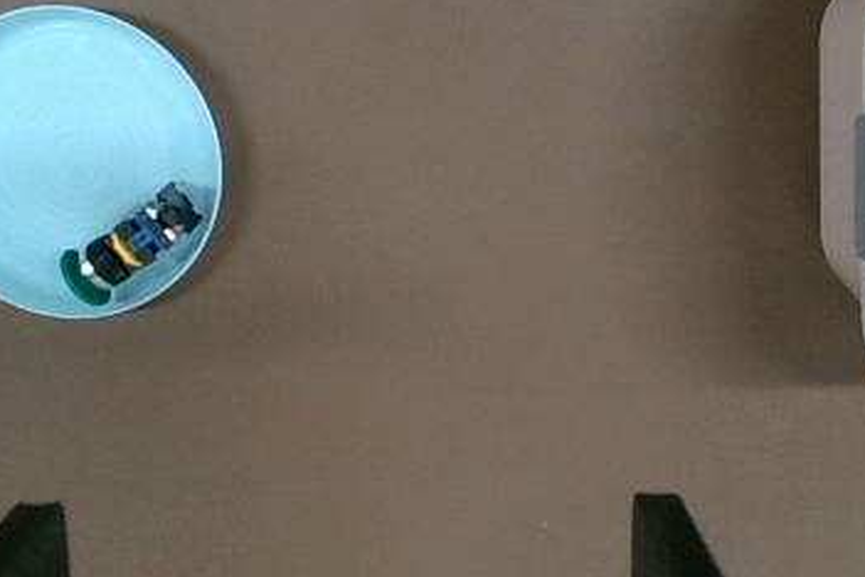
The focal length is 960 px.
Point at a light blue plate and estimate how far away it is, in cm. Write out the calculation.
Position in the image: (55, 119)
Opposite edges: (65, 8), (65, 316)
Size in the image = 316 - 8 = 308 px
Actual size ≈ 18.2 cm
Depth = focal length * actual size / size in the image = 960 * 18.2 / 308 = 56.7 cm
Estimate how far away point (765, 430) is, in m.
0.579
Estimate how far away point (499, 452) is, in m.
0.589
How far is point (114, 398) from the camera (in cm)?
59.4
